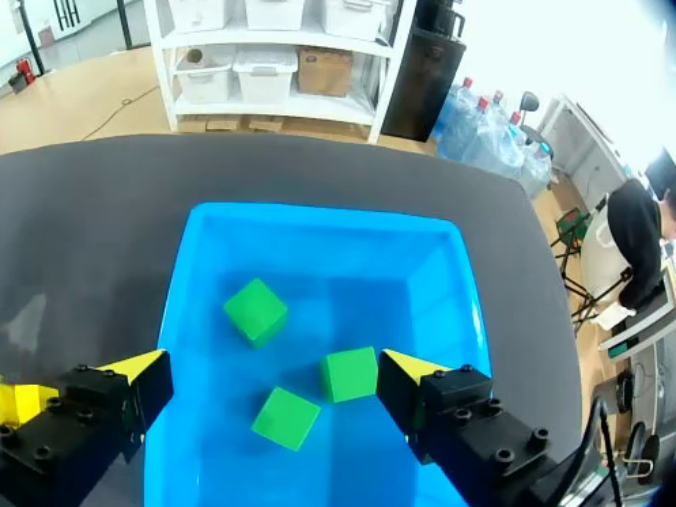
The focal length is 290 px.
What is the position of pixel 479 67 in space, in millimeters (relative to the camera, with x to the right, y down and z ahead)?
(980, -1177, 1411)

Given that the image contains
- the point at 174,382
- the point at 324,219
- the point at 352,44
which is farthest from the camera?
the point at 352,44

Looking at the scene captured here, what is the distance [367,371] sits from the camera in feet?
0.507

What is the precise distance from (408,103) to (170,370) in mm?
1577

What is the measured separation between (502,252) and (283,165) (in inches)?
9.99

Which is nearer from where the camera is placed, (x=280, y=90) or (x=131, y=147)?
(x=131, y=147)

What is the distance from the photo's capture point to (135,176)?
23.7 cm

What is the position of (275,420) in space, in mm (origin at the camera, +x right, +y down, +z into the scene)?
(-30, 90, 133)

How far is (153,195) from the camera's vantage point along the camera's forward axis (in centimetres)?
23.0

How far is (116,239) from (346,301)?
0.206 metres

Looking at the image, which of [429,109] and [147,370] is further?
[429,109]

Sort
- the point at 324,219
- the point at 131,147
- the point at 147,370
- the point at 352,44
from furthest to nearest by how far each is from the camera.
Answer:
the point at 352,44, the point at 131,147, the point at 324,219, the point at 147,370

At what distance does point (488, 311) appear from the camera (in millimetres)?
241

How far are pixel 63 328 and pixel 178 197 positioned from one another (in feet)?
0.533

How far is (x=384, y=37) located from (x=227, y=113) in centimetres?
87.9

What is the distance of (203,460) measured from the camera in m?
0.133

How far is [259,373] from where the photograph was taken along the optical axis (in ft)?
0.564

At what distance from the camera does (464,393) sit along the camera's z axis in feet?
0.231

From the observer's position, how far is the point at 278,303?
6.69 inches

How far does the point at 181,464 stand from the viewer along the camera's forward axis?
0.104 m

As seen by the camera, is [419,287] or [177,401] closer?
[177,401]

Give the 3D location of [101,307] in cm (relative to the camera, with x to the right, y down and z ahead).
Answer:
(-18.4, 4.4, 16.8)

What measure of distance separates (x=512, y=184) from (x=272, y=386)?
401 mm
